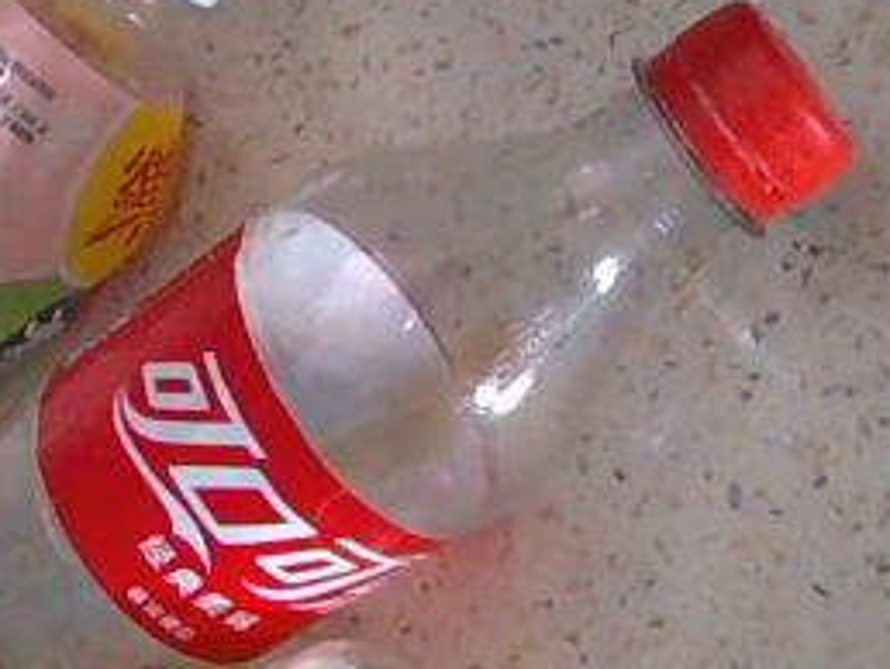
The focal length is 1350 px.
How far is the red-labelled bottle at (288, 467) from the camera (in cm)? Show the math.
Physical span ≈ 5.6 cm
Endpoints: (176, 280), (362, 590)
Apparent span = √((362 − 176)² + (590 − 280)²) = 362 px
Depth = focal length × physical span ÷ apparent span = 1350 × 5.6 ÷ 362 = 20.9 cm
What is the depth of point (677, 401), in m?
0.225
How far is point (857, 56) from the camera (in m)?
0.221
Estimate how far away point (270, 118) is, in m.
0.287
